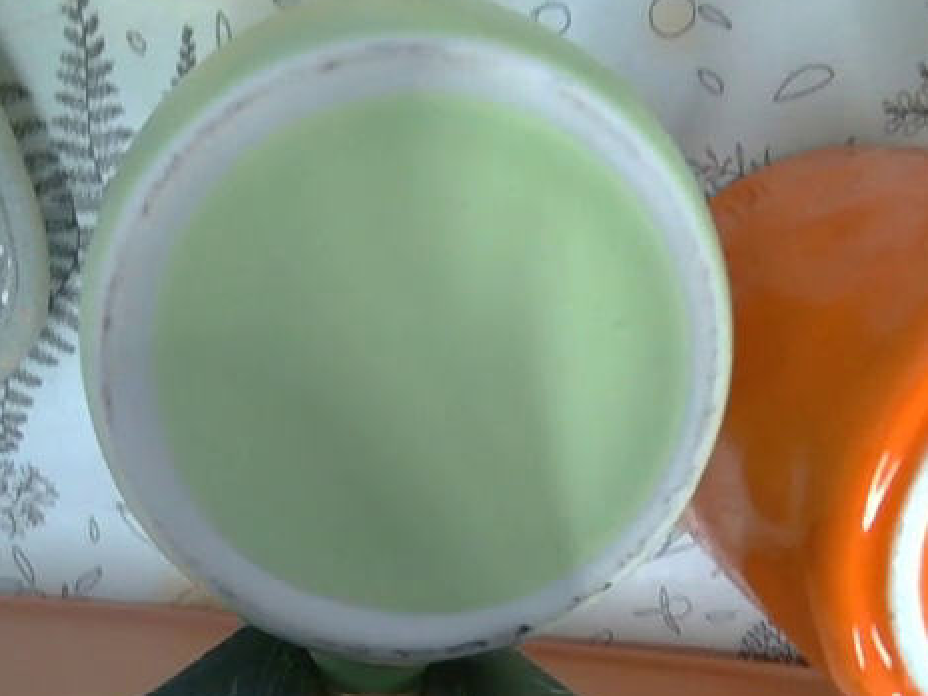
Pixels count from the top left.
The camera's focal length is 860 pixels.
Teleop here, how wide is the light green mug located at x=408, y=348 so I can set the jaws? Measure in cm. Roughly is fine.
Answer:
The estimated width of the light green mug located at x=408, y=348 is 6 cm.
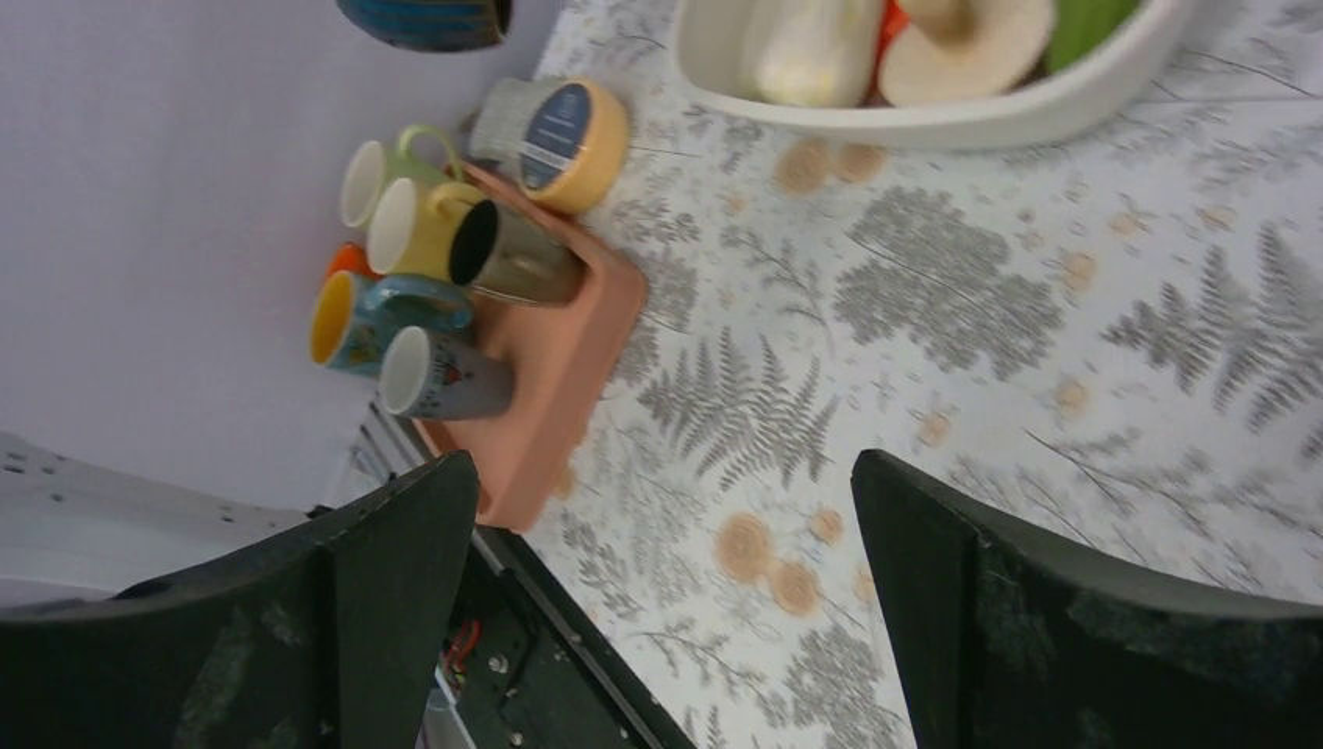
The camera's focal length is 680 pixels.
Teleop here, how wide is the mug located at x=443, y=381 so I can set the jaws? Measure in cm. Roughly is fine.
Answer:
The estimated width of the mug located at x=443, y=381 is 6 cm.
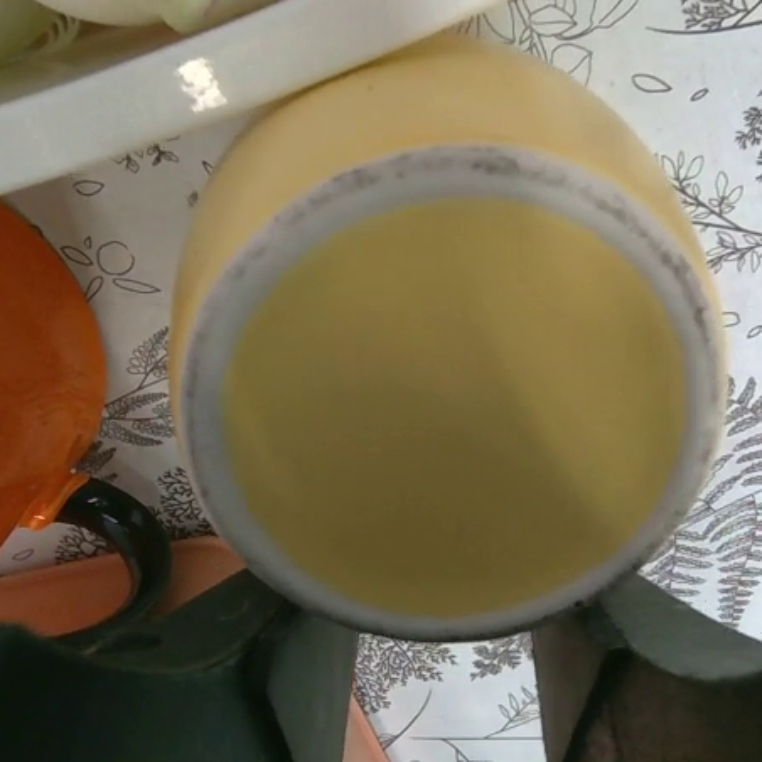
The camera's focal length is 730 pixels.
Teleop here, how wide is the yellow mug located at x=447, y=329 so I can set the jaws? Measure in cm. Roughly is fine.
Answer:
The estimated width of the yellow mug located at x=447, y=329 is 6 cm.
